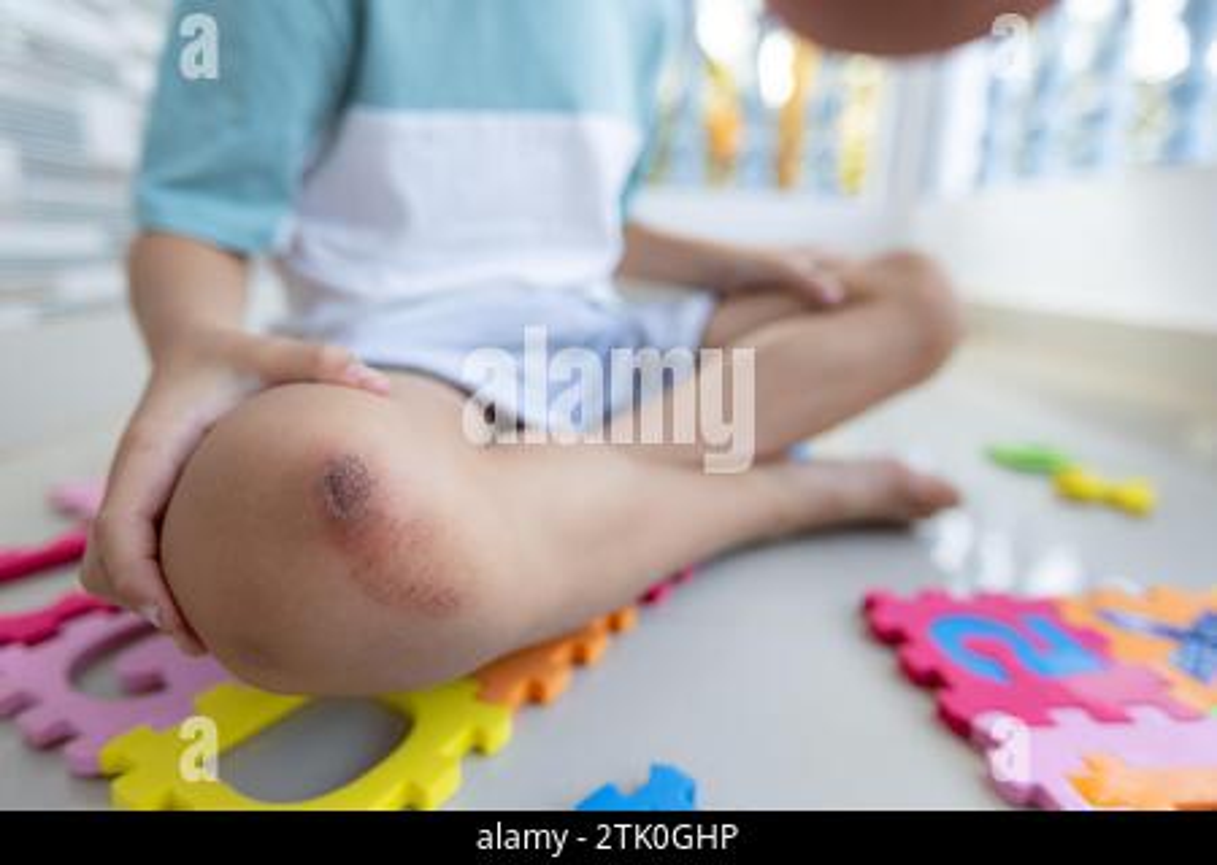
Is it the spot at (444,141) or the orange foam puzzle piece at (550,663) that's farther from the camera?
The spot at (444,141).
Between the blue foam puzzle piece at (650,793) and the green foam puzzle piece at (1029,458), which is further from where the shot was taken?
The green foam puzzle piece.
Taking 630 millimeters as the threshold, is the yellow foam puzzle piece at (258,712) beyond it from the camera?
No.
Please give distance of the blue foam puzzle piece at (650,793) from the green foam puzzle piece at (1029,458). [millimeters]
505 millimeters.
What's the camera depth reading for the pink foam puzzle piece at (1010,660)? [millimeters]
536 millimeters.
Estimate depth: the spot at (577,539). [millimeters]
523 millimeters.
